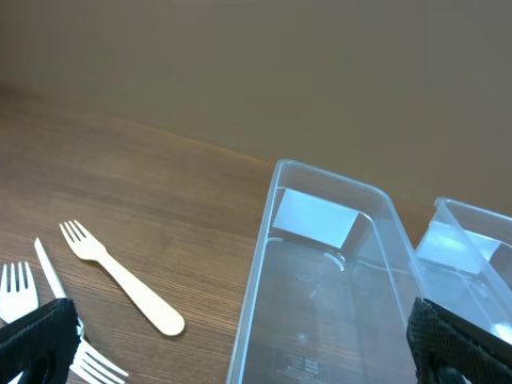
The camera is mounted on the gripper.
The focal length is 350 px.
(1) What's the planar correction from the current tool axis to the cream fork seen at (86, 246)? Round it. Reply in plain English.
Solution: To center the cream fork seen at (86, 246) on the tool axis, the gripper moves 0.15 meters left and 0.12 meters down.
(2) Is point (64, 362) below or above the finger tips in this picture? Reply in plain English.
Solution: Point (64, 362) appears below the finger tips in the picture.
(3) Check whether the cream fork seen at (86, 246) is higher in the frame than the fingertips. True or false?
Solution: True.
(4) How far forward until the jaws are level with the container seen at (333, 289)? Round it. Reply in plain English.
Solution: Looking down the gripper's axis, the fingertips are behind the container seen at (333, 289) by 0.22 meters.
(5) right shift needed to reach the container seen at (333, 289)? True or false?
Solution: True
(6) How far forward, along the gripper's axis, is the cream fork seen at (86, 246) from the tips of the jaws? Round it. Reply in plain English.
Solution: Moving straight along its axis, the tool tip reaches the level of the cream fork seen at (86, 246) after 0.20 meters.
